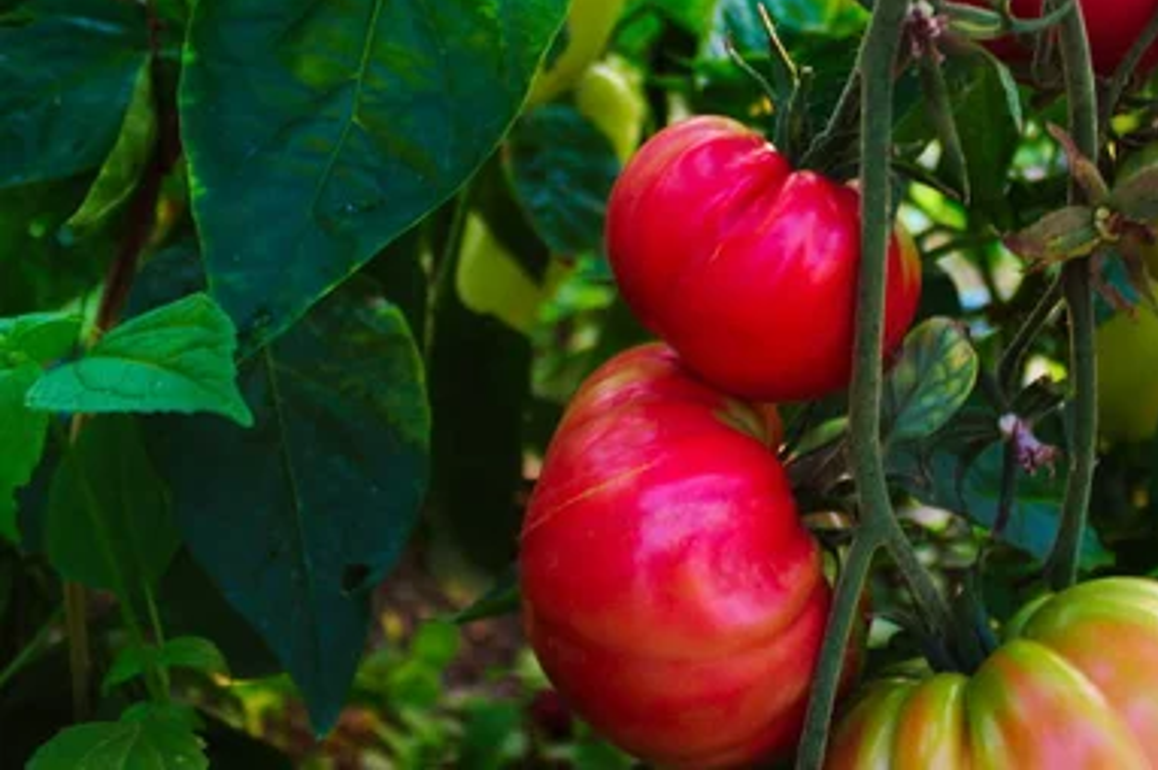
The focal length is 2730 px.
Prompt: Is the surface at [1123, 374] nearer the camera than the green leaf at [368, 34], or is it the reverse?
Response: The green leaf at [368, 34]

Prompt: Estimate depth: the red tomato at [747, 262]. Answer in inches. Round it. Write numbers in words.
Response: Twenty-four inches

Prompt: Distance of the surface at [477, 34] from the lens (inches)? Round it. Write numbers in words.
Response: Twenty-six inches

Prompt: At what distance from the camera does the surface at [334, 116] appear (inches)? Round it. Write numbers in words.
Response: Twenty-five inches

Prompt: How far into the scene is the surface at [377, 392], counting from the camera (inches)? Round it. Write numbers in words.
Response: Twenty-eight inches

